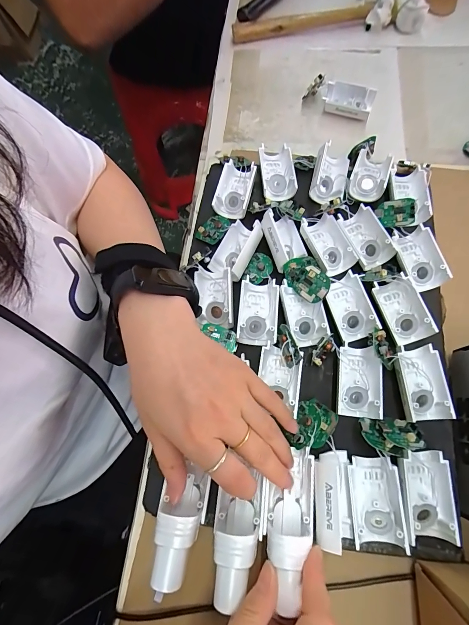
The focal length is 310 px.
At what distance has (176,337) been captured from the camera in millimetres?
217

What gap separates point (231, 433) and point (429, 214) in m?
0.268

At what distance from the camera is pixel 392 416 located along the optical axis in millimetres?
246

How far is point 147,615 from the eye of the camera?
0.239m

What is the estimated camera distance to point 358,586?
0.752ft

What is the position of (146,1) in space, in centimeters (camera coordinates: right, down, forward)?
(-15.7, -56.6, 56.1)

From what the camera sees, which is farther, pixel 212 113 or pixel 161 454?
pixel 212 113

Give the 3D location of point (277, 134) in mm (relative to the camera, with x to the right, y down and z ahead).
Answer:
(53, -216, 367)

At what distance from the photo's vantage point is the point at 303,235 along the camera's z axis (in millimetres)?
292

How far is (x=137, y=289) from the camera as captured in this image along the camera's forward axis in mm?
228

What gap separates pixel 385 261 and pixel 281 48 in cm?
34.5

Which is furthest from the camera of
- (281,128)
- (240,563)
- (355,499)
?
(281,128)

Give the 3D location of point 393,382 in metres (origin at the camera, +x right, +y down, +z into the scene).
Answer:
(0.131, 0.056, 0.249)

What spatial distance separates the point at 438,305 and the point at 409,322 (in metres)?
0.048

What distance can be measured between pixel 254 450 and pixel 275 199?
244mm

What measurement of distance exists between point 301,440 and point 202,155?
33.0cm

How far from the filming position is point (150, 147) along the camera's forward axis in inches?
39.65

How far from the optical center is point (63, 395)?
9.98 inches

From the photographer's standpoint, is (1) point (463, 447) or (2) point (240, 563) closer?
(2) point (240, 563)

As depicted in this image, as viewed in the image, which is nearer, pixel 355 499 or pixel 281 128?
pixel 355 499

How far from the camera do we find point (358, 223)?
29.8cm

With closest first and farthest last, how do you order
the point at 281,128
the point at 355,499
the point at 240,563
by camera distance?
the point at 240,563, the point at 355,499, the point at 281,128

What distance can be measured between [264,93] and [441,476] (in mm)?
450
